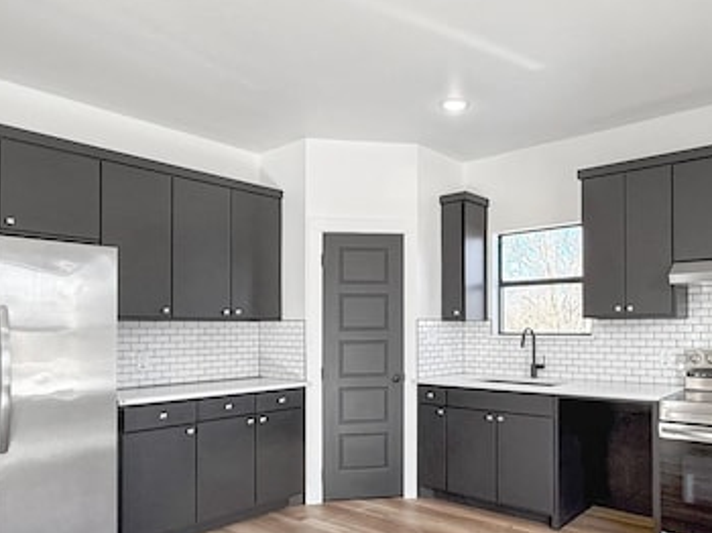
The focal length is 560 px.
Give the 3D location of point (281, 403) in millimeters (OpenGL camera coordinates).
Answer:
(-499, -1002, -4223)

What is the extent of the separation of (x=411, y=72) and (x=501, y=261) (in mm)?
2001

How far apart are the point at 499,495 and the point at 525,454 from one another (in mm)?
380

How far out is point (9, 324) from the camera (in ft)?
9.92

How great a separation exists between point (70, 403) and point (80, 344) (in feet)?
0.99

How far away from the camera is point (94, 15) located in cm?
295

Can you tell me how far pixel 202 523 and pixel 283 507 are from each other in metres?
0.63

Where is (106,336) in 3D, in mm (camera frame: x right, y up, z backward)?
(-1293, -388, -3342)

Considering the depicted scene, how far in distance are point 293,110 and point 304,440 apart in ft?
7.80

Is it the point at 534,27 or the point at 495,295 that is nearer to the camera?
the point at 534,27

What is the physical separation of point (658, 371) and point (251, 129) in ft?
11.3

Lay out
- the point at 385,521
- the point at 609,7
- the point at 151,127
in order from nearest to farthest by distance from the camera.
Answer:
1. the point at 609,7
2. the point at 385,521
3. the point at 151,127

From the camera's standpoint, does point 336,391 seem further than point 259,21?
Yes

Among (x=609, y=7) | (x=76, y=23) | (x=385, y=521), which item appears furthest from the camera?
(x=385, y=521)

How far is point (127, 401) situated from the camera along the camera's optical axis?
3532 mm

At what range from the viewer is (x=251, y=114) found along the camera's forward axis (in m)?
4.18

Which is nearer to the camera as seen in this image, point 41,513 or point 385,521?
point 41,513

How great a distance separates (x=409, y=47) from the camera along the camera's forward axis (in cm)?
301

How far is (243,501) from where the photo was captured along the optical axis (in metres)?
3.93

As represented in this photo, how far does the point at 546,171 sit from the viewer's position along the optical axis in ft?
14.5

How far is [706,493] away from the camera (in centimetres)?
270

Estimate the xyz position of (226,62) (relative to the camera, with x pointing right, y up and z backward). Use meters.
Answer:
(-0.66, 1.11, -3.36)

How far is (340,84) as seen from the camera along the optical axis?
139 inches
